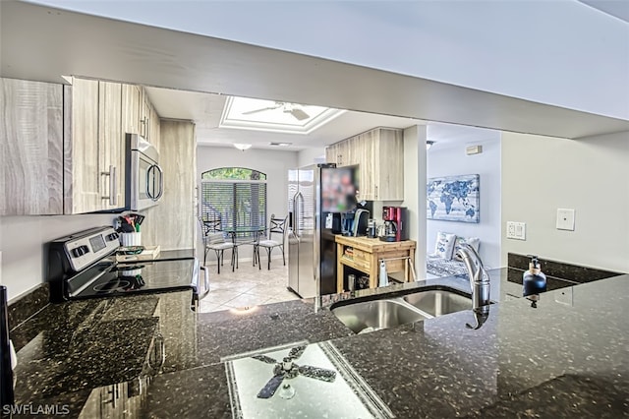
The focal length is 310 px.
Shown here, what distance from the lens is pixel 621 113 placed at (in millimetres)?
1340

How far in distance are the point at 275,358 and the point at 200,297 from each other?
1.36 m

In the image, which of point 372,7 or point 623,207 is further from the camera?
point 623,207

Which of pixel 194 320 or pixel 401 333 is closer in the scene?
pixel 401 333

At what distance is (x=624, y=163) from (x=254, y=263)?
5.59 meters

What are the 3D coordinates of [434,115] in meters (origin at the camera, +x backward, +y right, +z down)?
(-1.27, 0.50, -0.39)

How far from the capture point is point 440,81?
873mm

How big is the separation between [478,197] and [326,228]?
2862 mm

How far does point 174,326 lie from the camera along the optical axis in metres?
1.24

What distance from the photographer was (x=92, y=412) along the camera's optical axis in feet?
1.89

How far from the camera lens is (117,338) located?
109 centimetres

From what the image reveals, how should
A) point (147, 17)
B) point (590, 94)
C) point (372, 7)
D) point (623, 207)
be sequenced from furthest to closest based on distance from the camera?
point (623, 207), point (590, 94), point (372, 7), point (147, 17)

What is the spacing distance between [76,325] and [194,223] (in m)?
2.30

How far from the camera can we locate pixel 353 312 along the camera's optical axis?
5.21 ft

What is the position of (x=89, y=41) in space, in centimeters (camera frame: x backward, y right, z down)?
(-64, -47, -35)

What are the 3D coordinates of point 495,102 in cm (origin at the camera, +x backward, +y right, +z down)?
(-108, 64, -38)

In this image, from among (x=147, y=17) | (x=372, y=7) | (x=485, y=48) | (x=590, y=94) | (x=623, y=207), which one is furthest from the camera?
(x=623, y=207)

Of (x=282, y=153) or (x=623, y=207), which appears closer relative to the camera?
(x=623, y=207)

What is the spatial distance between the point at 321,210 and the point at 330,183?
394 mm

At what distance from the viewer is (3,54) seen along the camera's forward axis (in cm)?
67

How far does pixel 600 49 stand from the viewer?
4.04 feet

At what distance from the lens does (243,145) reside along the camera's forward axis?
5000 mm

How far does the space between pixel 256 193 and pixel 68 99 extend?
5.69m
